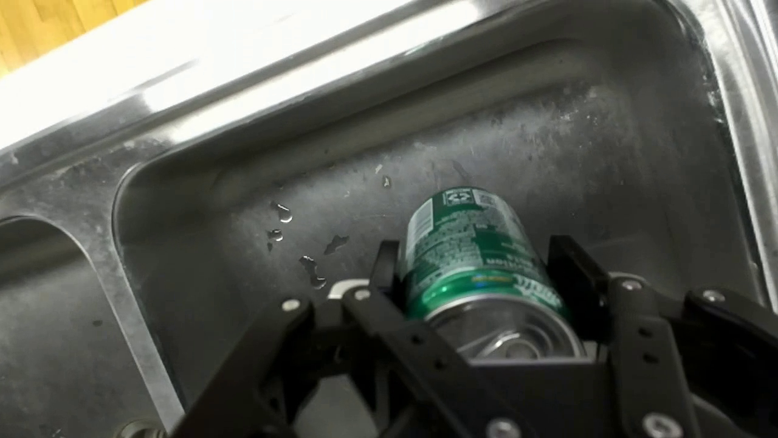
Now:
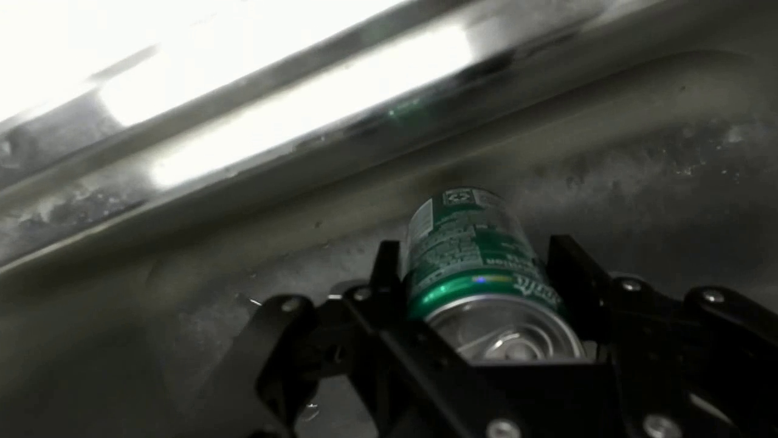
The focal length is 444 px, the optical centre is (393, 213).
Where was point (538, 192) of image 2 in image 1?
[472, 129]
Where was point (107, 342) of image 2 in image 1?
[190, 223]
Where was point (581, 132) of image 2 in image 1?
[499, 89]
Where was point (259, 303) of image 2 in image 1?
[285, 206]
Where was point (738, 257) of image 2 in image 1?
[596, 172]
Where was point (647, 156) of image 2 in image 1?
[541, 105]
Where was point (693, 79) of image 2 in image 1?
[567, 55]
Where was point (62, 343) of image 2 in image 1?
[168, 218]
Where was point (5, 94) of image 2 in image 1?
[160, 61]
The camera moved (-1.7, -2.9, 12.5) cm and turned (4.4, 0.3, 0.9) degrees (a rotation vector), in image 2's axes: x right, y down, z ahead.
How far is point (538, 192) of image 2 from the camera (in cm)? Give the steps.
Same point in image 1: (472, 129)
Lens distortion: small
With the camera's turn undone = (472, 129) rotated by (-4.4, -0.3, -0.9) degrees = (468, 163)
Disparity in x = 468 - 538 = -70 px
Pixels from centre = 468 - 393 = 75 px
Depth = (focal length × move right - pixels from centre × move ahead) / disparity = (444 × (-1.7) - 75 × 12.5) / (-70) = (-754.8 - 937.5) / (-70) = -1692.3 / (-70) = 24.2 cm
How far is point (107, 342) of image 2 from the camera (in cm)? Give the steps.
Same point in image 1: (190, 223)
Lens distortion: small
With the camera's turn undone = (190, 223) rotated by (-4.4, -0.3, -0.9) degrees = (187, 261)
Disparity in y = 261 - 342 = -81 px
Pixels from centre = 261 - 213 = 48 px
Depth = (focal length × move down - pixels from centre × move ahead) / disparity = (444 × (-2.9) - 48 × 12.5) / (-81) = (-1287.6 - 600) / (-81) = -1887.6 / (-81) = 23.3 cm
